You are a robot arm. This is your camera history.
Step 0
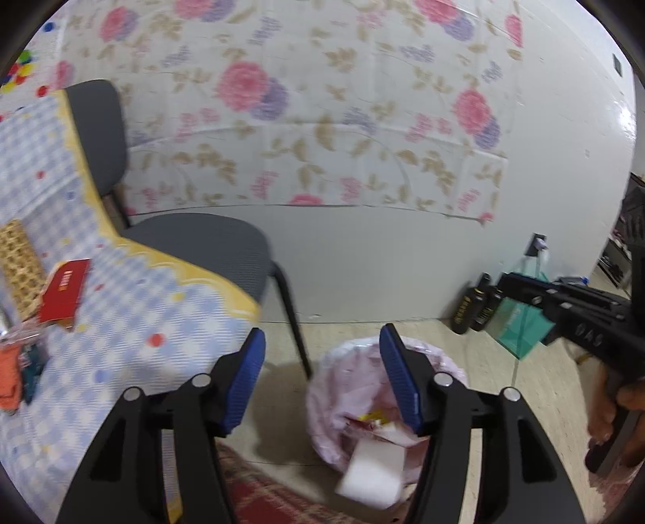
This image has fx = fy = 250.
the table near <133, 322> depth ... 19.5 cm
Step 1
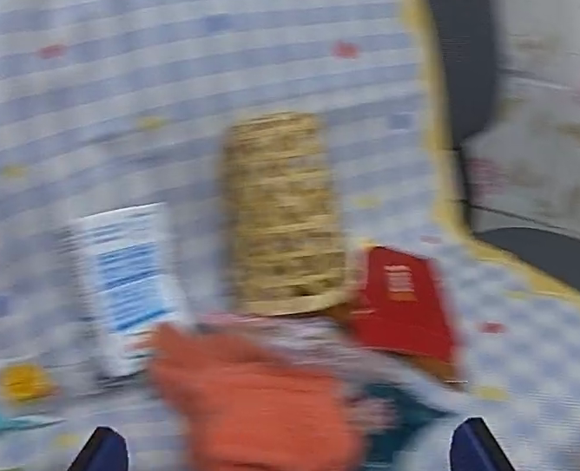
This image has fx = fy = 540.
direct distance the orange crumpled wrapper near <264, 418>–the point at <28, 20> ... 30.0 cm
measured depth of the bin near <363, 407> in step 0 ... 40.7 cm
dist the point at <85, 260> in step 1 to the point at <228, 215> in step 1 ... 14.0 cm
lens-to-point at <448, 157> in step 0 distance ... 47.9 cm
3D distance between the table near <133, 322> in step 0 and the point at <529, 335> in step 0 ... 102.9 cm
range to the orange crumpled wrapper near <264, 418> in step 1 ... 23.1 cm
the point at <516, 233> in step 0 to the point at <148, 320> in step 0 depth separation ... 40.4 cm
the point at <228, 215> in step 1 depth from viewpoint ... 43.4 cm
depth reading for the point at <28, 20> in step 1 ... 31.5 cm
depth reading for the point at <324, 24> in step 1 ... 43.9 cm
